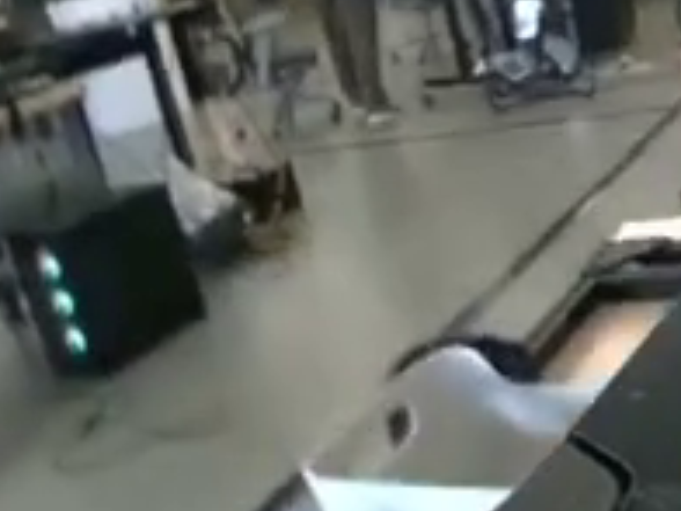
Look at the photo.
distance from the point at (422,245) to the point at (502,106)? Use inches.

77.9 in

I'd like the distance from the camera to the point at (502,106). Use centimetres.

598.7 cm

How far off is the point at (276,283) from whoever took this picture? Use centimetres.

423.3 cm

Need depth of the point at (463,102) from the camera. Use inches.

241.2 in

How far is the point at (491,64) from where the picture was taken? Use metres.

5.860 m

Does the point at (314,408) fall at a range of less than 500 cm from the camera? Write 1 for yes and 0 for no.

1

